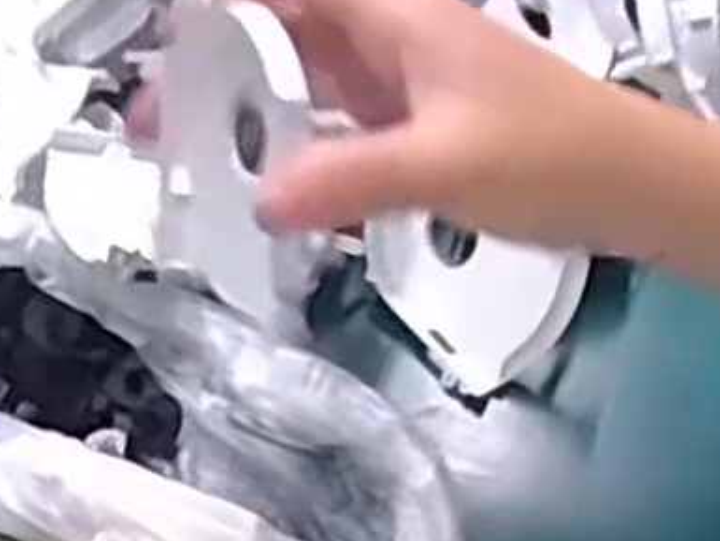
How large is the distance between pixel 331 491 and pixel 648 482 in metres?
0.12

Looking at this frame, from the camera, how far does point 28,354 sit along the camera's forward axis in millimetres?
494

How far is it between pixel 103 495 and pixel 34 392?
87 mm

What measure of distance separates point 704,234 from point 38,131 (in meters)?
0.26

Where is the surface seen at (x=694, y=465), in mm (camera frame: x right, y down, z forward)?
(112, 65, 478)

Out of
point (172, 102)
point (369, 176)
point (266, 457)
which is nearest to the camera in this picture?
point (369, 176)

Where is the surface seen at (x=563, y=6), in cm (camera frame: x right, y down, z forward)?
(7.6, -9.8, 54.2)

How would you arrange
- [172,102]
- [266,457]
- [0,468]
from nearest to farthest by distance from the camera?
1. [172,102]
2. [0,468]
3. [266,457]

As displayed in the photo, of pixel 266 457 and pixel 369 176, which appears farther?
pixel 266 457

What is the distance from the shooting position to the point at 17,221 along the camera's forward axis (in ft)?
1.63

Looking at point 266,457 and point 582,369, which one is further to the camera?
point 582,369

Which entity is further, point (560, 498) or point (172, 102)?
point (560, 498)

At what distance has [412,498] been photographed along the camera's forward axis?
448 millimetres

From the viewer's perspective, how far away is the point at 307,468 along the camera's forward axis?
463 millimetres

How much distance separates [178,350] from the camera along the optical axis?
19.32 inches

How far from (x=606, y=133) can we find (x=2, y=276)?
24.3cm

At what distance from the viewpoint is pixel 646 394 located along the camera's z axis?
19.62 inches

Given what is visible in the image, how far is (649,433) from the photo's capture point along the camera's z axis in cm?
49.7

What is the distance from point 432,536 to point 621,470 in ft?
0.32

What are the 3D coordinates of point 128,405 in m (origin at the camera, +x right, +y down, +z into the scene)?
(-0.078, 0.045, 0.485)

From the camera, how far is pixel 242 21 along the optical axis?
0.35m

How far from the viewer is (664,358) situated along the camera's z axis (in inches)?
19.32

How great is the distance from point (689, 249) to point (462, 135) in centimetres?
7.4
